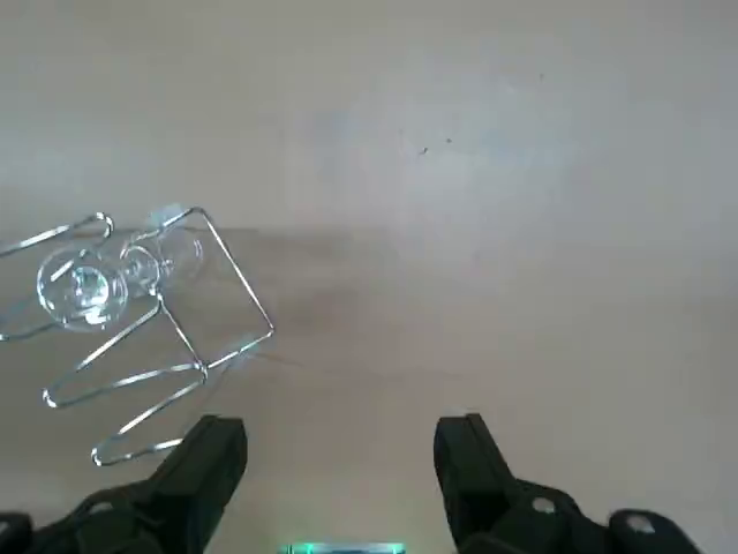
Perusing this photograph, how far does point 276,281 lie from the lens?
0.604 meters

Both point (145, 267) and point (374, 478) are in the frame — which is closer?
point (145, 267)

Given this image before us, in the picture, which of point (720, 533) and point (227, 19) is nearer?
point (227, 19)

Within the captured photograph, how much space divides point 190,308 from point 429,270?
33.0 cm

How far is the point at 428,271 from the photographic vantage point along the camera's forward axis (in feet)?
1.996

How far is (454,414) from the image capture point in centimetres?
65.4

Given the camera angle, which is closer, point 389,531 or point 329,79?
point 329,79

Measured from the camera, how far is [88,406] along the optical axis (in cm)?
63.4

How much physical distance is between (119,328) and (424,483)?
498 millimetres

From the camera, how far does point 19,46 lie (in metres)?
0.534

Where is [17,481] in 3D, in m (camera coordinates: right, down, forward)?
(-0.524, 0.296, 0.655)

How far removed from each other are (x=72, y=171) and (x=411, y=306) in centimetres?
47.4

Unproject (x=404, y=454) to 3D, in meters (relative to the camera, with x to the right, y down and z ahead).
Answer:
(0.047, 0.258, 0.667)

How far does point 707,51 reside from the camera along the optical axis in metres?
0.556

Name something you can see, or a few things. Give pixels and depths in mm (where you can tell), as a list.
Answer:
- wire holder [236, 271]
- desk [519, 173]: 583 mm

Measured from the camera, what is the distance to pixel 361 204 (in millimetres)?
587

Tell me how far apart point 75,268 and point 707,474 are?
97.9 centimetres

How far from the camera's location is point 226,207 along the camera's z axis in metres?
0.582
